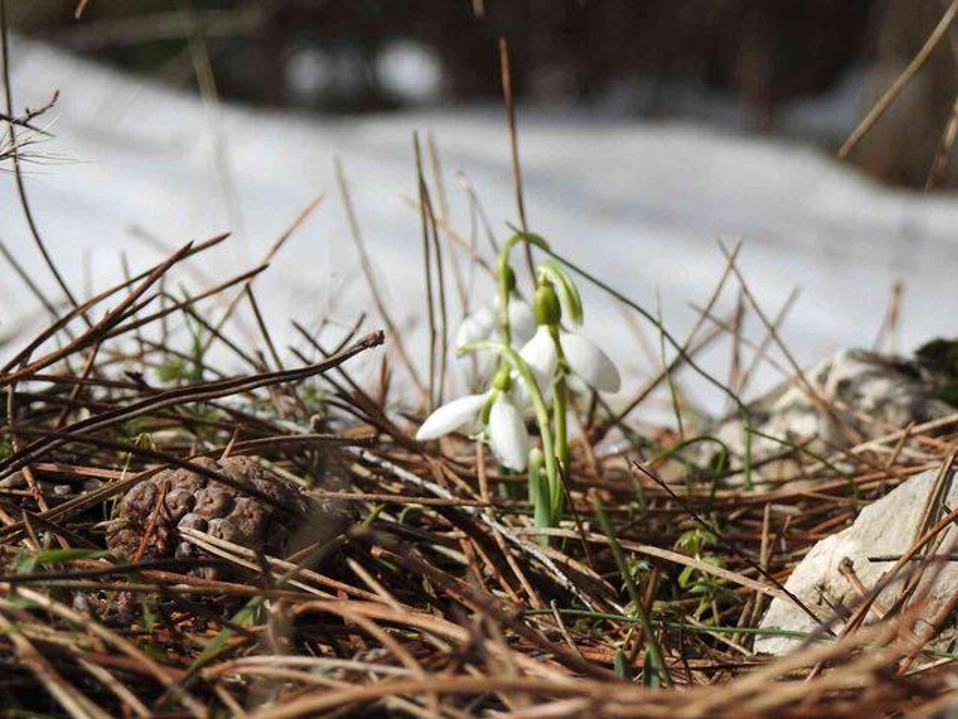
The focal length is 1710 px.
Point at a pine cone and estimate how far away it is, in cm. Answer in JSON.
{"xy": [220, 514], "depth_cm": 45.5}
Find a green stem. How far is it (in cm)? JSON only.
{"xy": [635, 596], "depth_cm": 40.6}
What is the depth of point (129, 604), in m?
0.435
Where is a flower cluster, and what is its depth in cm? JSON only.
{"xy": [527, 378], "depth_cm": 47.3}
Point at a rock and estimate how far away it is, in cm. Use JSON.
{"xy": [850, 397], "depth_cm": 61.5}
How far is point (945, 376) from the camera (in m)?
0.624
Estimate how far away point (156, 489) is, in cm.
46.1
